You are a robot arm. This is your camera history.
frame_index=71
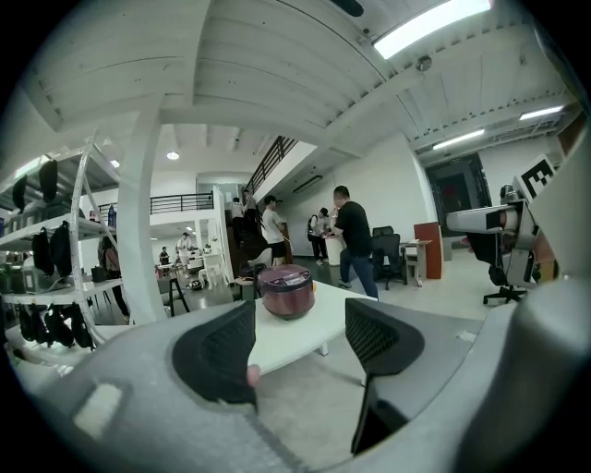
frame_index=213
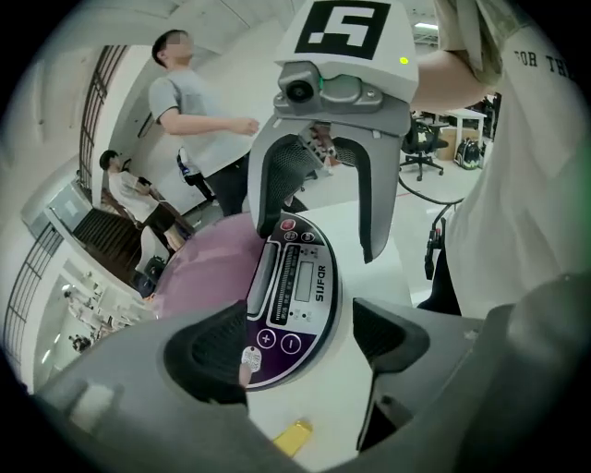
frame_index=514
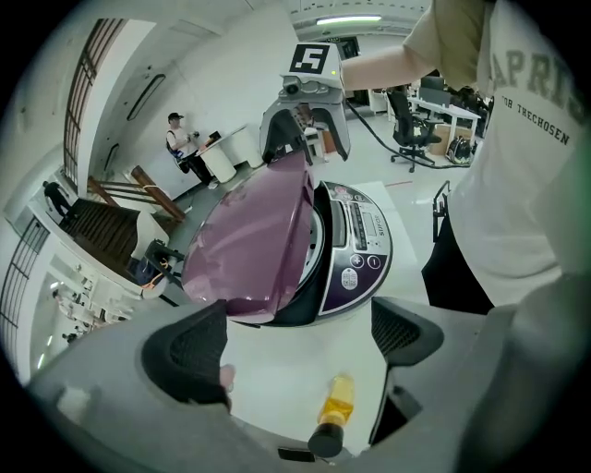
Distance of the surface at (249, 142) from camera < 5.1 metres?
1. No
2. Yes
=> 2
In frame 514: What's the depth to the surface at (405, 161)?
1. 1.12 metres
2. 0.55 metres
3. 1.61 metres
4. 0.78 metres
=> 3
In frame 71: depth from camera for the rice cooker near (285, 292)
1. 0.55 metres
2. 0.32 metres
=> 1
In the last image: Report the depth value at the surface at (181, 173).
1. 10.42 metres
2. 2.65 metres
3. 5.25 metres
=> 2
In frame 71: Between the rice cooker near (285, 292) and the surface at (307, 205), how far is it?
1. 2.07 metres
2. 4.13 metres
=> 2
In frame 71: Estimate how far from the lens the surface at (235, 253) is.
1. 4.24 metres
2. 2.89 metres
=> 2
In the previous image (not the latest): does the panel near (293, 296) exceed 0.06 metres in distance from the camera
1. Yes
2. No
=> 1
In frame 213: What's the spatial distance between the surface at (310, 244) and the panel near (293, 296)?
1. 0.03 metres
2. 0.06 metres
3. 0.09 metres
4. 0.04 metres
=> 2
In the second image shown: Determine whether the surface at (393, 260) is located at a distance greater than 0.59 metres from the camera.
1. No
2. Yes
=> 1
